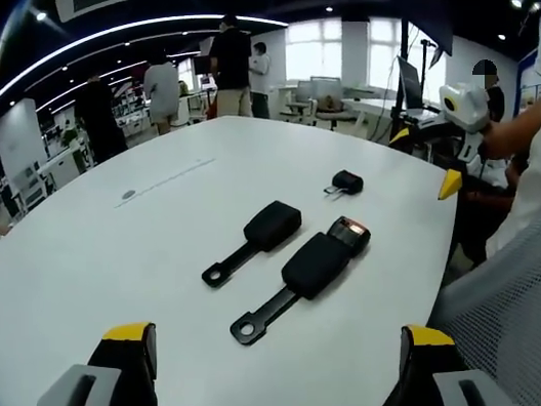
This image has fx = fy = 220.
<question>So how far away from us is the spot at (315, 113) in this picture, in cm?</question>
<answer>Close to 263.7 cm.</answer>
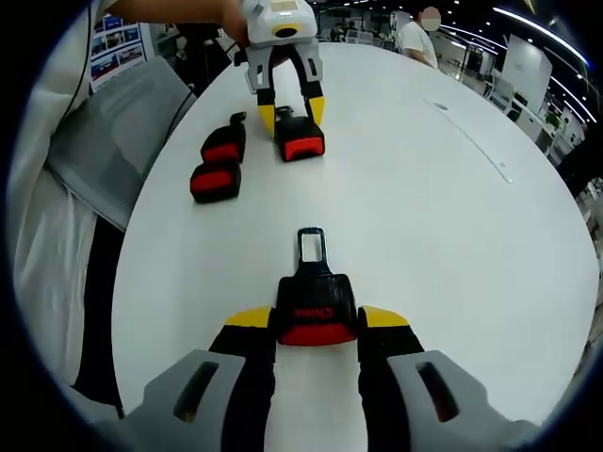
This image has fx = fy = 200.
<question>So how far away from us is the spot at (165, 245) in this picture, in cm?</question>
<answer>Close to 16.8 cm.</answer>
